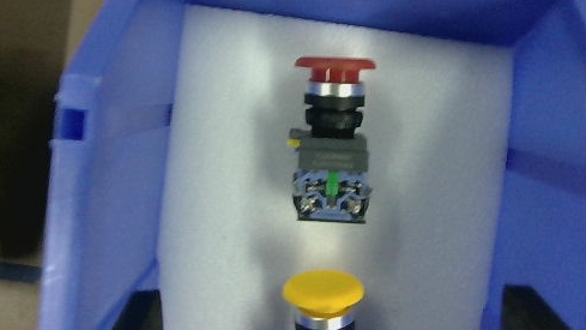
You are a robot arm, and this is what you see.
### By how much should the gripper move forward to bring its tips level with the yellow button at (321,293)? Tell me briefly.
The yellow button at (321,293) is 102 millimetres ahead.

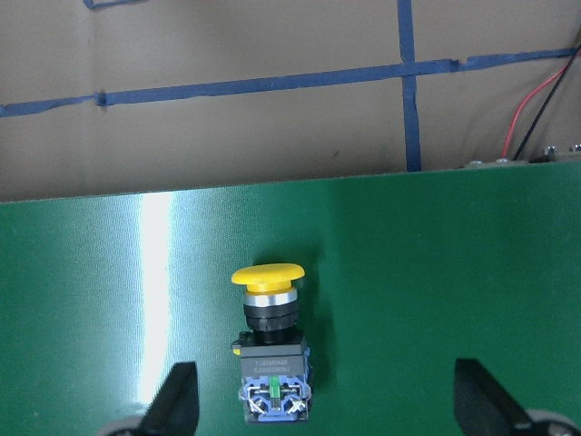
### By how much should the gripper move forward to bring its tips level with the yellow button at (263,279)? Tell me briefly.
The yellow button at (263,279) is 60 millimetres ahead.

